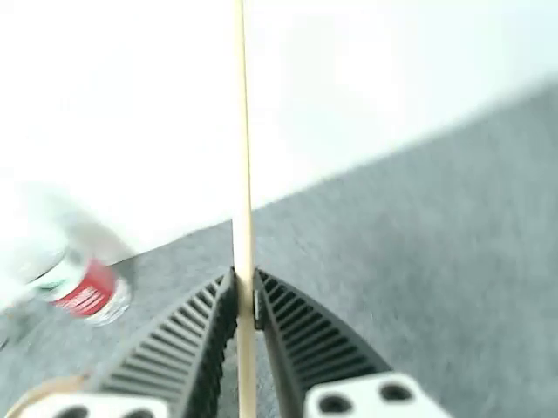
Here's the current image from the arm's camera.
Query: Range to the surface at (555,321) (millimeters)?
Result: It's roughly 349 millimeters from the lens.
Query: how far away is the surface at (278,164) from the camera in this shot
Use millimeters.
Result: The depth is 454 millimeters.
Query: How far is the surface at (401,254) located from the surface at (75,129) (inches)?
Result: They're about 13 inches apart.
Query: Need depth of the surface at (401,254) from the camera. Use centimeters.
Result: It's about 40 centimeters away.
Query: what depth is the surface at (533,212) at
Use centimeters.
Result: 41 centimeters from the camera.
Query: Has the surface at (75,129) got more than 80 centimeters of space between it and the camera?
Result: no
